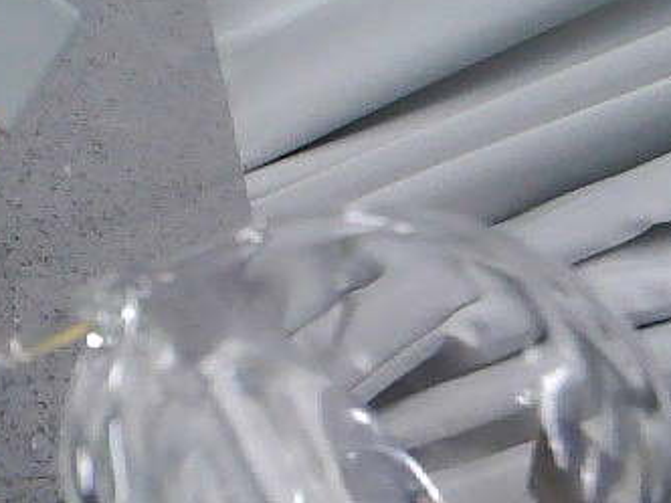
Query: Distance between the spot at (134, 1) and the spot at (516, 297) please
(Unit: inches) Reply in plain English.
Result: 21.0 inches or so.
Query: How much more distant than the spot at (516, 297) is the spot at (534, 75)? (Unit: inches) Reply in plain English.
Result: Looks like 19.3 inches.
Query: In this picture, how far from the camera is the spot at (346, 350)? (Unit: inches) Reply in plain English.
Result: 4.5 inches from the camera.
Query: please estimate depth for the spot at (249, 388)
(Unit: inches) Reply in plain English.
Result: Looks like 4.3 inches.
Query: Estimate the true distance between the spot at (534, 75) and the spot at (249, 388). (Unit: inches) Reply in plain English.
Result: My estimate is 21.6 inches.
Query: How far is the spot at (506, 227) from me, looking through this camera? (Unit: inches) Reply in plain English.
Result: It's 23.7 inches away.
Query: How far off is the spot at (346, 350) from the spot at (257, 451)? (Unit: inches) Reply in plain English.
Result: Straight line: 0.6 inches.
